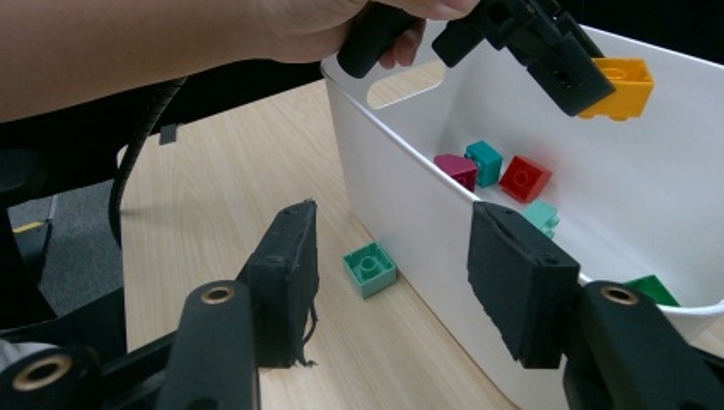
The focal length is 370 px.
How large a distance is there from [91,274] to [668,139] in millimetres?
1356

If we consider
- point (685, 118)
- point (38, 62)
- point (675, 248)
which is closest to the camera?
point (38, 62)

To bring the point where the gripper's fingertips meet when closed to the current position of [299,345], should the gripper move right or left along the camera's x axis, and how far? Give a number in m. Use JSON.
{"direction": "left", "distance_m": 0.022}

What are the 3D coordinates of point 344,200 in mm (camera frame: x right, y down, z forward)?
(-17, -4, 373)

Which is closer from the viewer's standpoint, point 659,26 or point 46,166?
point 46,166

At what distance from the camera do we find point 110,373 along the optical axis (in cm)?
6.0

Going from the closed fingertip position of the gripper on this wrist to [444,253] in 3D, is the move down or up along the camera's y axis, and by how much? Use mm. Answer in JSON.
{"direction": "down", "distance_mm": 20}

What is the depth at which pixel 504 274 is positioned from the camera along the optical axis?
81 millimetres

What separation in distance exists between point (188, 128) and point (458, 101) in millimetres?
357

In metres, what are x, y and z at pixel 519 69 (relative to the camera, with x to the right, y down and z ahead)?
(0.137, -0.117, 0.318)

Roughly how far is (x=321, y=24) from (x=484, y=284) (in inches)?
6.24

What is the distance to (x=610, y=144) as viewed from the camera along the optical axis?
0.912 feet

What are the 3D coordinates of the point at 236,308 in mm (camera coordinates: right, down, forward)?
(-21, 17, 62)

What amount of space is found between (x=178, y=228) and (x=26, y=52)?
0.20 metres

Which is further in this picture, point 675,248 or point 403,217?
point 675,248

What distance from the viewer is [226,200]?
38.9 centimetres

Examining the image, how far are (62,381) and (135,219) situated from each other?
38.1 cm

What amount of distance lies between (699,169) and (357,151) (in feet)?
0.71

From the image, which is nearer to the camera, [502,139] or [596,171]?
[596,171]

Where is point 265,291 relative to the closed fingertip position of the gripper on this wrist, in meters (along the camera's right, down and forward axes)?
(-0.027, 0.010, -0.042)

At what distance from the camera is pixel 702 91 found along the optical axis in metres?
0.22

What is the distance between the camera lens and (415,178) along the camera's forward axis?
0.19 meters

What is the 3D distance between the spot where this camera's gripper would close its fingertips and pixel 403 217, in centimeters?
12.1

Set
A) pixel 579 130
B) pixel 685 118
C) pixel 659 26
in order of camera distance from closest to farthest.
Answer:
pixel 685 118 < pixel 579 130 < pixel 659 26

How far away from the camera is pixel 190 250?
1.131 ft

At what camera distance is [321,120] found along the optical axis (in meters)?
0.48

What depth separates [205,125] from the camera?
502 mm
